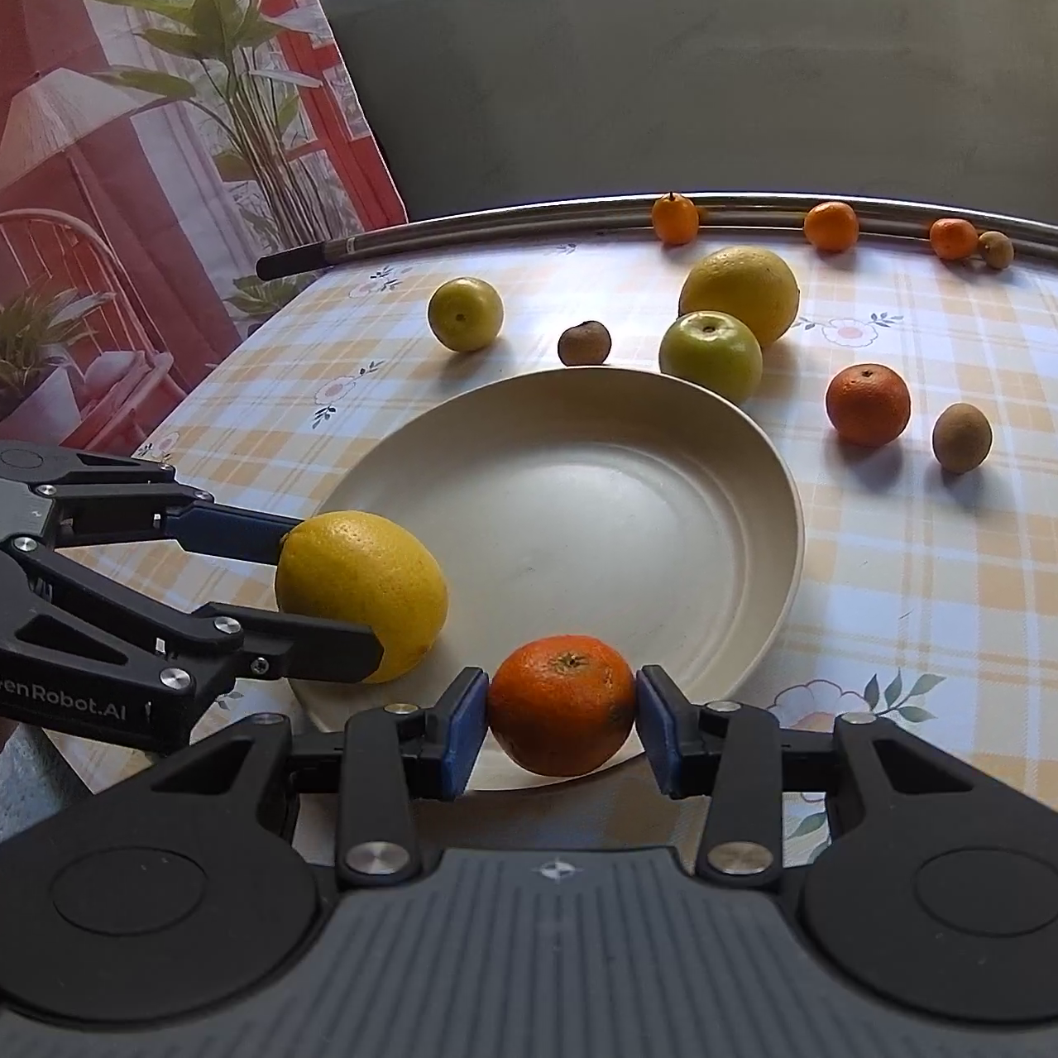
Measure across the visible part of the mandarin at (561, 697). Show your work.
Real size: about 2.9 cm
Opposite edges: (561, 634), (561, 777)
Apparent size = 777 - 634 = 143 px
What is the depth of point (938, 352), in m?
0.27
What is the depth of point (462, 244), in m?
0.51
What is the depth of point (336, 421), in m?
0.35
